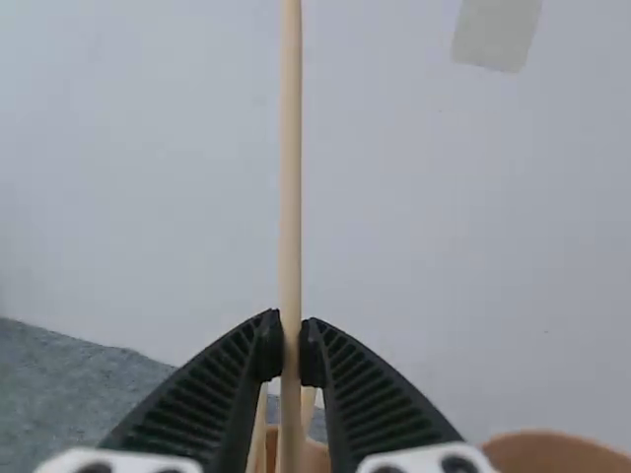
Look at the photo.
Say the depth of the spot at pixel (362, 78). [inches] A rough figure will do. Approximately 14in
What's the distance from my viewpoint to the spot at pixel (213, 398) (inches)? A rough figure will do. Approximately 4in
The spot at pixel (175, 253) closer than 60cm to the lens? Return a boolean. True
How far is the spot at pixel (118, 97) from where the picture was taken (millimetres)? Approximately 421mm
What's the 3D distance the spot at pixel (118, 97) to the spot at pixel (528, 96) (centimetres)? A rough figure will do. Approximately 36cm
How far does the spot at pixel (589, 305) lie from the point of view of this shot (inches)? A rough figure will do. Approximately 14in
